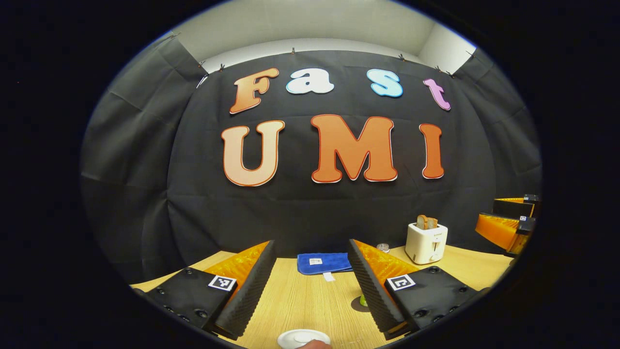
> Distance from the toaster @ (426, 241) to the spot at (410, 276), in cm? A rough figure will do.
51 cm
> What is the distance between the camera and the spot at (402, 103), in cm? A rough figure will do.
59 cm
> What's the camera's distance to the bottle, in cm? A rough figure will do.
no bottle in view
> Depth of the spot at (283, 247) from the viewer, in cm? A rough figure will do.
64 cm
